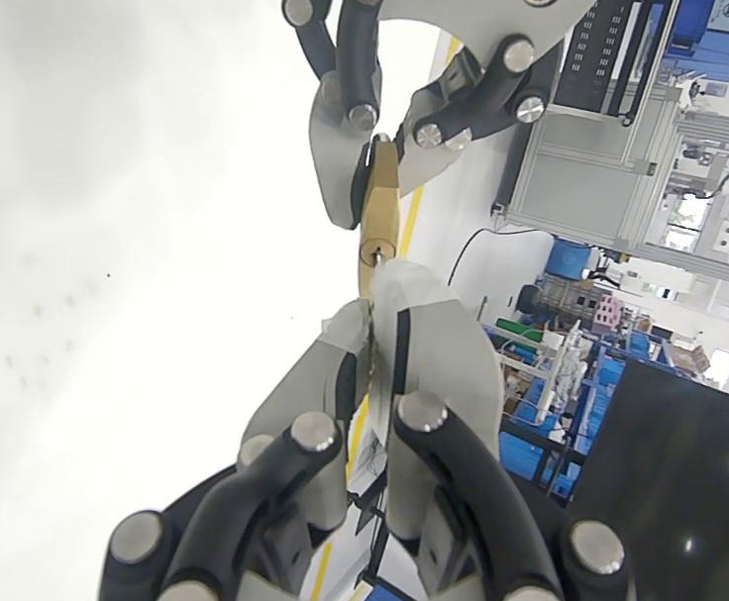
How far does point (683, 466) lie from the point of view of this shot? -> approx. 1916mm
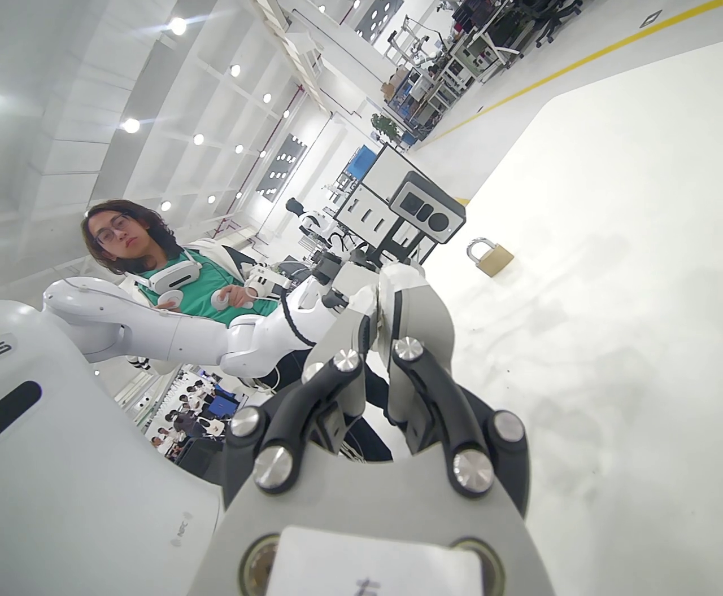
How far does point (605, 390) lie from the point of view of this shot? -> approx. 197mm
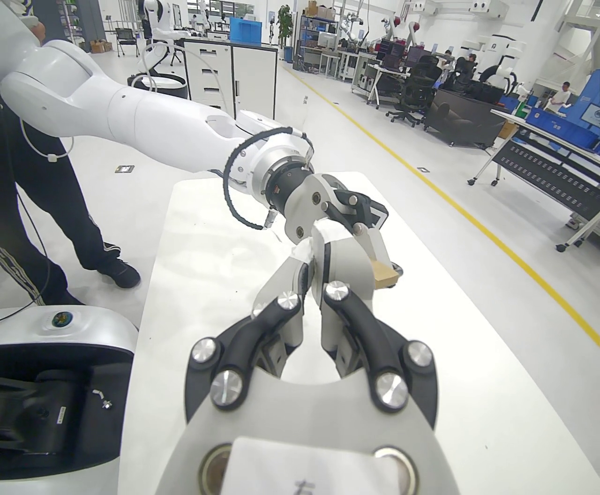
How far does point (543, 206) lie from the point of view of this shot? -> approx. 2376mm
